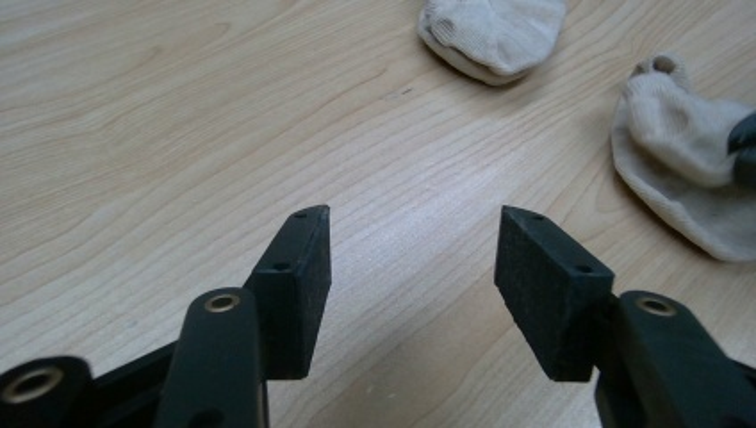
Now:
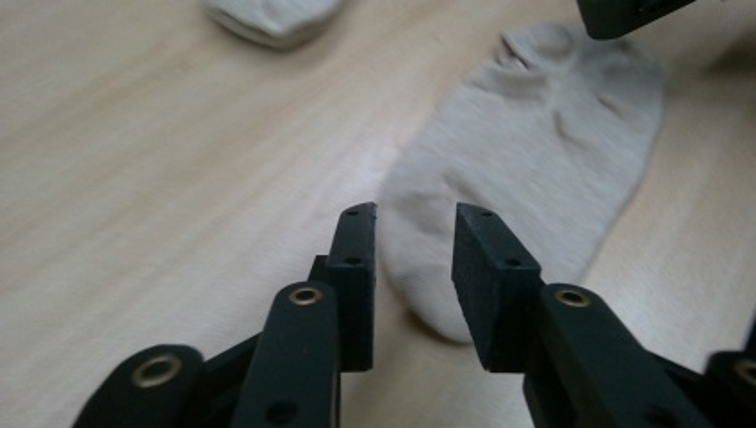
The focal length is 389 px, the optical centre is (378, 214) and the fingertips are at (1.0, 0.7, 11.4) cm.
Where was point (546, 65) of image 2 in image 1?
out of view
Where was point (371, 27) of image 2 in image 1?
[571, 72]
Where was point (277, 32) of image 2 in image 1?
[505, 72]
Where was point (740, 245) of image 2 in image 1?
out of view
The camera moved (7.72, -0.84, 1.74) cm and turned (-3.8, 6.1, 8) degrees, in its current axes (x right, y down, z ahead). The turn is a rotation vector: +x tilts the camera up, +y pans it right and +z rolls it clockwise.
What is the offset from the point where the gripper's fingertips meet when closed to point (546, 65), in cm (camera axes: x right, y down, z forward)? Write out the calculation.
Match in image 1: out of view, so can't triangulate
Depth by eye ~ 17.8 cm
Right of the camera = (x - centre x) * depth / focal length = (546 - 378) * 17.8 / 389 = 7.7 cm
Down from the camera = (y - centre y) * depth / focal length = (65 - 214) * 17.8 / 389 = -6.8 cm
From the fingertips = (right, down, depth) - fingertips = (7.7, -6.8, 17.8) - (1.0, 0.7, 11.4) = (6.7, -7.5, 6.4) cm
Between the fingers? no
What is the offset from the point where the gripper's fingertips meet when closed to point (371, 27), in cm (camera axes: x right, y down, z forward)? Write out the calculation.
Match in image 1: (571, 72)
Lens distortion: small
With the camera's turn undone = (571, 72) rotated by (3.8, -6.1, -8) degrees = (504, 26)
Disparity in x = 504 - 371 = 133 px
Pixels from centre = 504 - 378 = 126 px
Depth = (focal length * move right - pixels from centre * move ahead) / disparity = (389 * 7.72 - 126 * 1.74) / 133 = (3003.08 - 219.24) / 133 = 2783.84 / 133 = 20.9 cm
Right of the camera = (x - centre x) * depth / focal length = (371 - 378) * 20.9 / 389 = -0.4 cm
Down from the camera = (y - centre y) * depth / focal length = (27 - 214) * 20.9 / 389 = -10.0 cm
From the fingertips = (right, down, depth) - fingertips = (-0.4, -10.0, 20.9) - (1.0, 0.7, 11.4) = (-1.4, -10.7, 9.5) cm
Between the fingers? no
